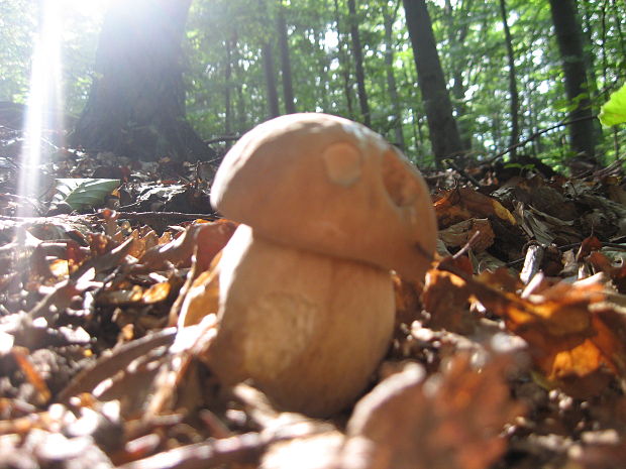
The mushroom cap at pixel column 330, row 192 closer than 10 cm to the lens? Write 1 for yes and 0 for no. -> 0
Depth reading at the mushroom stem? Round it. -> The scene depth at the mushroom stem is 24 cm.
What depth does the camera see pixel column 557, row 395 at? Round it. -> The camera's distance to pixel column 557, row 395 comes out to 25 cm.
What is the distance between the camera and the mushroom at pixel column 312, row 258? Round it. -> The estimated depth of the mushroom at pixel column 312, row 258 from the camera is 24 cm.
